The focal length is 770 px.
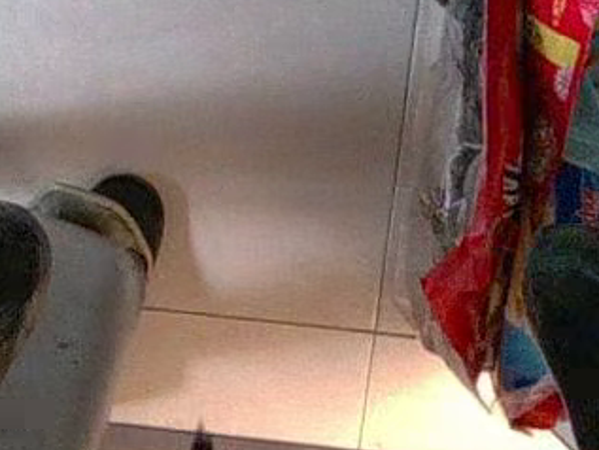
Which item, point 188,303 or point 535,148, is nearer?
point 535,148

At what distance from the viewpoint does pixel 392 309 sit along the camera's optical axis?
25.59 inches

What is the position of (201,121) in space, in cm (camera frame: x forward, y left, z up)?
(60.2, 7.9, 8.2)

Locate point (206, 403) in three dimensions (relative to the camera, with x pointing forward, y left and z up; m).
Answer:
(0.669, 0.081, -0.154)

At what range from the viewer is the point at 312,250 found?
0.64 m

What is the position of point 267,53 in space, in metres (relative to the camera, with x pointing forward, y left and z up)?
(0.593, 0.025, 0.134)

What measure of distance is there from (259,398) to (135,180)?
218mm

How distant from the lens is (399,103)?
60.4cm

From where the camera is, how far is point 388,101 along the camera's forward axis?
1.981 ft

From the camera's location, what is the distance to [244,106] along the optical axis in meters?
0.60

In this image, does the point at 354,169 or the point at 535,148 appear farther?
the point at 354,169

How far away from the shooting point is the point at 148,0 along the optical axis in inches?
22.78

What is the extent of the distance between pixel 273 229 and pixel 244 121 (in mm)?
92

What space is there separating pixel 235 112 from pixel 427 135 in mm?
153

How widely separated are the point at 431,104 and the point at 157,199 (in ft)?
0.75

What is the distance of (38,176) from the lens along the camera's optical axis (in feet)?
1.98

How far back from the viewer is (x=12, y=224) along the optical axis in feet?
0.30

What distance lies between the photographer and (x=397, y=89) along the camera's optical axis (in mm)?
602

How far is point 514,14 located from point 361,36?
302 millimetres

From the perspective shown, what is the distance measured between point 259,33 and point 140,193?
15.6cm
